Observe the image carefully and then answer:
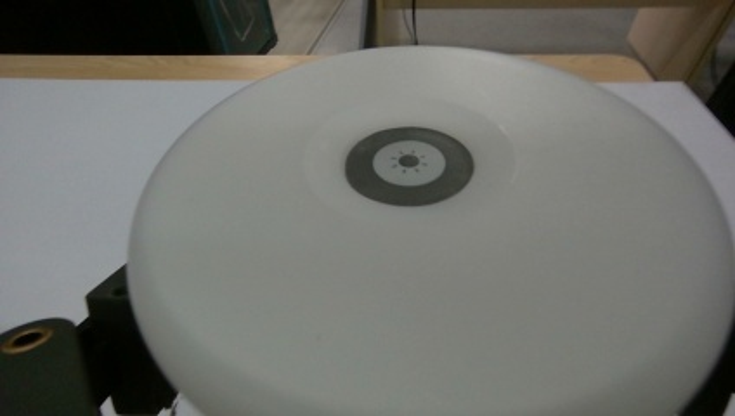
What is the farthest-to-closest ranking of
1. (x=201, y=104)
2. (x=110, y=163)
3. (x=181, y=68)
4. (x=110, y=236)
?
1. (x=181, y=68)
2. (x=201, y=104)
3. (x=110, y=163)
4. (x=110, y=236)

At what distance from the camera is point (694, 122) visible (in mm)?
250

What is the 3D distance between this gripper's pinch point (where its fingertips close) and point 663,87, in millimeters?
289

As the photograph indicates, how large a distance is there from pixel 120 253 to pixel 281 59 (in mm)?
275

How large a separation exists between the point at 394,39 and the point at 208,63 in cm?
134.0

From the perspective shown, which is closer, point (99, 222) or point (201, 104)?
point (99, 222)

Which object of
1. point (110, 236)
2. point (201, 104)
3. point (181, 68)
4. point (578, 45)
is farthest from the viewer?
point (578, 45)

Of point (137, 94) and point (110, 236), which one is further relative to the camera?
point (137, 94)

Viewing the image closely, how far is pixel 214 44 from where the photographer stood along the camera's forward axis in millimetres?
1416

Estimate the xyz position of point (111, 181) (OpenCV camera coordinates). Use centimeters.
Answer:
(-17.5, -1.8, 25.6)

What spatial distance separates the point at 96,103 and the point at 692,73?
1950 mm

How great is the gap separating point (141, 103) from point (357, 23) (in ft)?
7.07

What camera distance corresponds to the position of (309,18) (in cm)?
235.1

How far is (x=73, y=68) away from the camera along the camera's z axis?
43.7 centimetres

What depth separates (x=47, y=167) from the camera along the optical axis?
10.73 inches

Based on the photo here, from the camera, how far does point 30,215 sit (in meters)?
0.24

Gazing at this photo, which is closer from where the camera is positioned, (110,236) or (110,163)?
(110,236)

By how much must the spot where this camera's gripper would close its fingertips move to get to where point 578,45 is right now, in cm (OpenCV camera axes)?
(102.7, -79.9, 172.1)

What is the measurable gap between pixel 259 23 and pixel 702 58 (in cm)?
184.6

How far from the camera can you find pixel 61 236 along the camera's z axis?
222 millimetres

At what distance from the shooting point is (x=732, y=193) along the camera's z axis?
0.20 meters

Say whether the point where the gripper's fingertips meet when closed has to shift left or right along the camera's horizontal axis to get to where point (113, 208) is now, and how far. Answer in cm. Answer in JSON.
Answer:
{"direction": "left", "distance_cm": 16.8}

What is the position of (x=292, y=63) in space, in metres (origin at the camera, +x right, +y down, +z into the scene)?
(-0.079, -0.152, 0.397)

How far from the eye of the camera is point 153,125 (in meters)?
0.30

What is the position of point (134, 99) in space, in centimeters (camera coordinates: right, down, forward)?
(-20.9, -9.7, 33.6)

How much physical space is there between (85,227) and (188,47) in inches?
52.77
